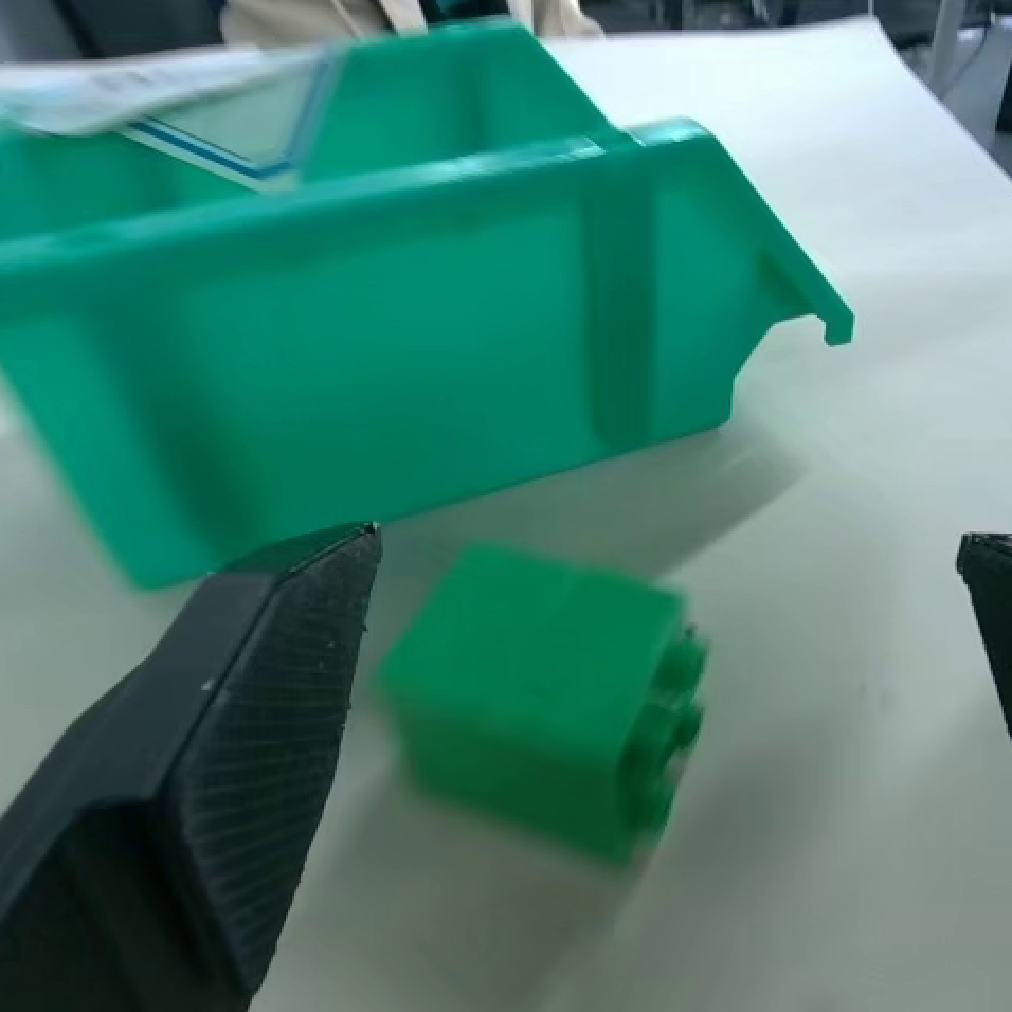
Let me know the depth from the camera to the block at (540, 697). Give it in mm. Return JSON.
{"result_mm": 129}

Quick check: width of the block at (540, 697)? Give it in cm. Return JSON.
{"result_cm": 5.7}

